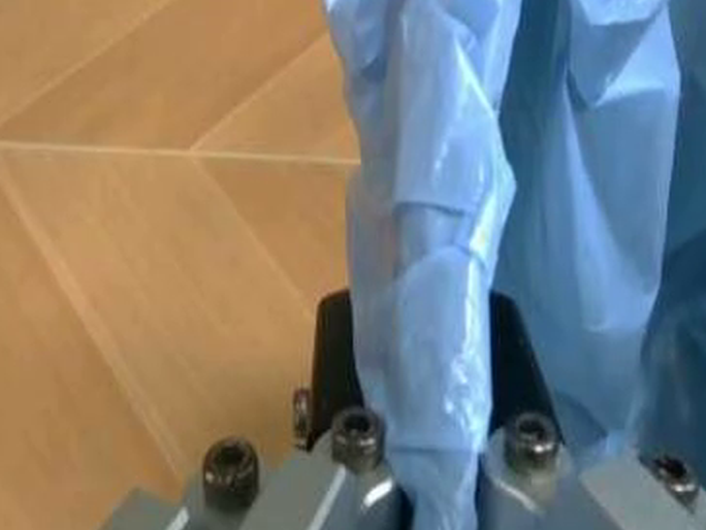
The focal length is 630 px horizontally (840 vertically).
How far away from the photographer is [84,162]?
0.58 metres

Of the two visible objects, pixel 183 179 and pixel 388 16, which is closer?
pixel 388 16

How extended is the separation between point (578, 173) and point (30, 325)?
1.585 ft

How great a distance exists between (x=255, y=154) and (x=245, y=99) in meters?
0.05

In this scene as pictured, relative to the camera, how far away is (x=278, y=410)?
48.4 cm

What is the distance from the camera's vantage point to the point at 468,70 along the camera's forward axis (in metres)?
0.09

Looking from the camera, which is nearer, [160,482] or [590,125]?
[590,125]

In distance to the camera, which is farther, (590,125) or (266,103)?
(266,103)

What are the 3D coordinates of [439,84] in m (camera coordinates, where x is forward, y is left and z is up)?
(0.085, -0.012, 0.018)

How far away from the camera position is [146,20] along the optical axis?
0.65 metres

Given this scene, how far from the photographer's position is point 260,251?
0.54m

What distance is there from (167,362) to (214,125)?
18.6 centimetres

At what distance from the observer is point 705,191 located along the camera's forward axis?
18.7cm

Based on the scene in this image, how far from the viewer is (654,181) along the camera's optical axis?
0.16 metres

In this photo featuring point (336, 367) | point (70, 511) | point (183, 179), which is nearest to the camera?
point (336, 367)

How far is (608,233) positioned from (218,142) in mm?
476

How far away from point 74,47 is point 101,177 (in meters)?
0.13

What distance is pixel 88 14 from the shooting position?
65.3 centimetres

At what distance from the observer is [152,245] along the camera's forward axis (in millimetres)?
543

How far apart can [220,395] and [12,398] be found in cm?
16.0

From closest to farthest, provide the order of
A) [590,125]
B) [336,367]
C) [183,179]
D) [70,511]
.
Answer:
[336,367] < [590,125] < [70,511] < [183,179]

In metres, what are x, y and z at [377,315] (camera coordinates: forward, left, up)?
(0.098, -0.004, -0.006)

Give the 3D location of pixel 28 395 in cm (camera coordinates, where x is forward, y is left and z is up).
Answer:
(48.4, 25.3, -7.6)
